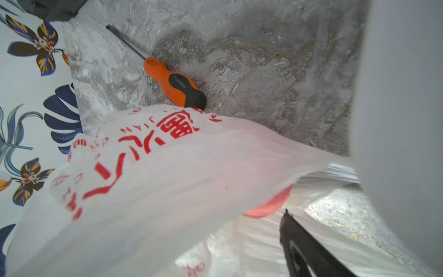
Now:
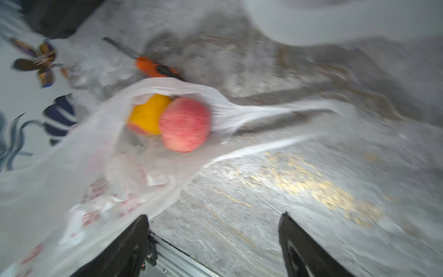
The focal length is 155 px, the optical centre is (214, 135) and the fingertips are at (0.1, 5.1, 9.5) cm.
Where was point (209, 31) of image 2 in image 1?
[248, 36]
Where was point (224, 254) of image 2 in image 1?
out of view
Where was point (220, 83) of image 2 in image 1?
[258, 111]
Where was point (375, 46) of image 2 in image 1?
out of view
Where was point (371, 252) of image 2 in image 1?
out of view
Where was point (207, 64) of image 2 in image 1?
[239, 80]
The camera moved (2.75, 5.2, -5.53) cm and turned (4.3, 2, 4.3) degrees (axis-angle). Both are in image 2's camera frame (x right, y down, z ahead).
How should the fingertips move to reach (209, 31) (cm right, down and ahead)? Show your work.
In image 1: (248, 36)
Lens distortion: small
Without the rotation = (248, 36) rotated by (-4.3, -2, -4.3) degrees = (234, 50)
Shift in x = 234 - 209 = 25 px
Pixels from centre = 234 - 214 = 20 px
Depth = (focal length * move right - pixels from centre * move ahead) / shift = (155 * 2.75 - 20 * (-5.53)) / 25 = (426.25 - (-110.6)) / 25 = 536.85 / 25 = 21.5 cm
Right of the camera: about -0.7 cm
Down from the camera: about -13.4 cm
Offset = (right, down, depth) - fingertips = (-0.7, -13.4, 21.5) - (0.1, 5.1, 9.5) = (-0.8, -18.5, 12.0) cm
Is that point where the fingertips would close? no
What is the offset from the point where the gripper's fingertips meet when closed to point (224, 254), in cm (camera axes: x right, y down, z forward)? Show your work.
In image 1: out of view, so can't triangulate
Estimated depth: about 26.8 cm
Right of the camera: about 1.8 cm
Down from the camera: about 19.2 cm
Offset = (right, down, depth) - fingertips = (1.8, 19.2, 26.8) - (0.1, 5.1, 9.5) = (1.7, 14.1, 17.3) cm
Is that point where the fingertips would close? no
